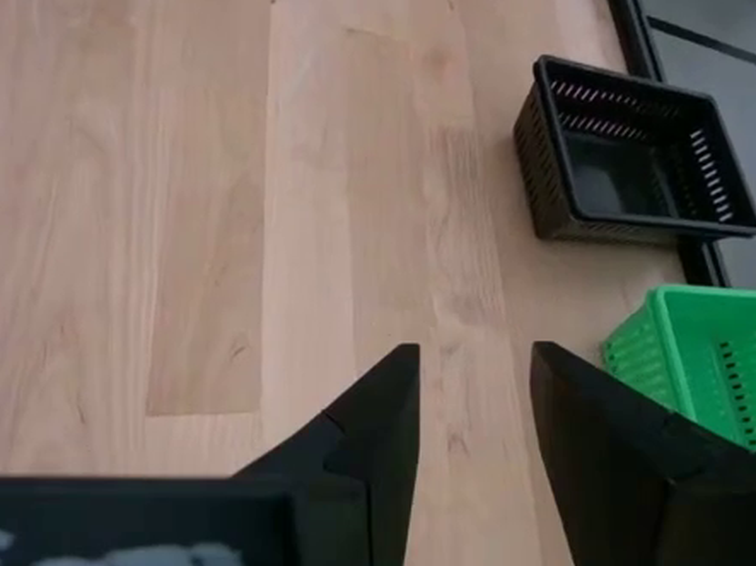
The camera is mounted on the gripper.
1. Which side should I shove the green basket at x=712, y=352 from, left or right, so it slides out of the frame across the closer side edge?
Left
2. With x growing to the right, is centre_x minus the black basket at x=632, y=174's x less than zero?
Yes
3. Should a rope on the black basket at x=632, y=174 be pulled leftwards to centre it in the frame?
Yes
